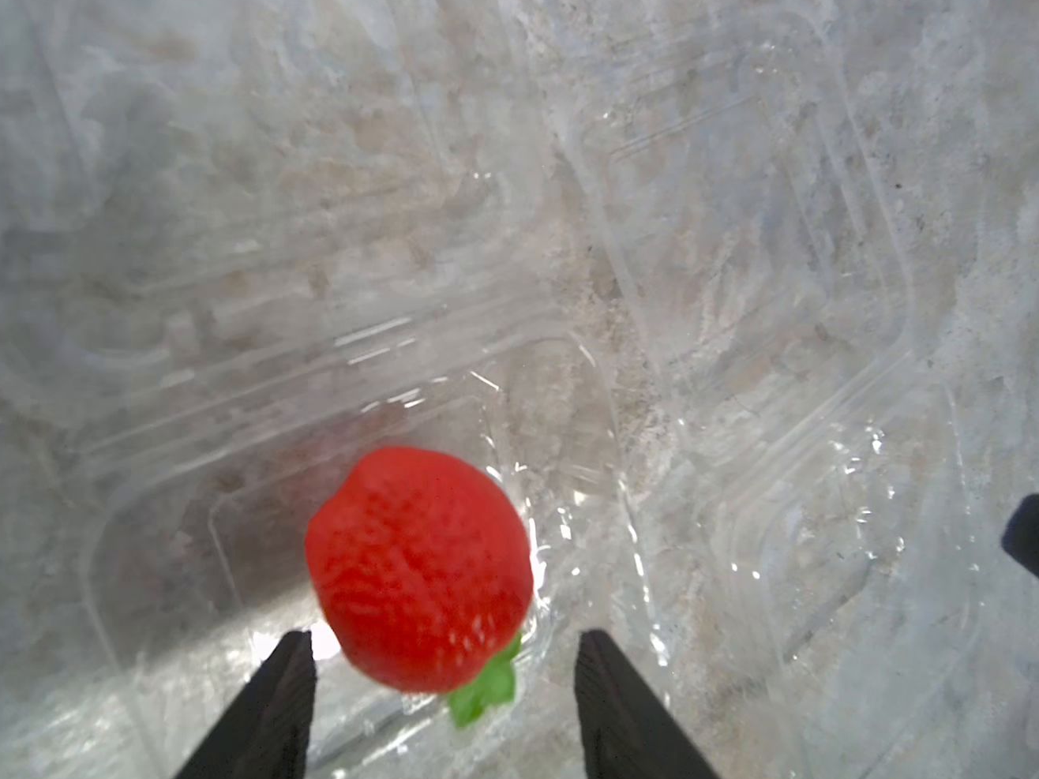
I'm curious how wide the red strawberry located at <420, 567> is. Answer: 4.1 cm
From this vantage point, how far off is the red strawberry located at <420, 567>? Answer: 8.9 cm from the camera.
